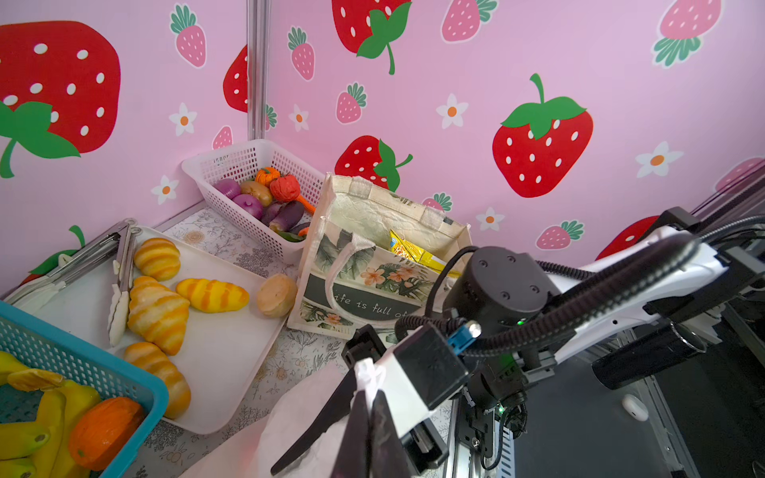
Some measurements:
Suppose the orange fruit located at (104, 431) got nudged directly toward the canvas tote located at (373, 280). Would it move to the left or right in the image?
Answer: right
In this photo, which edge of the orange fruit located at (104, 431) faces toward the canvas tote located at (373, 280): left or right?
Answer: right
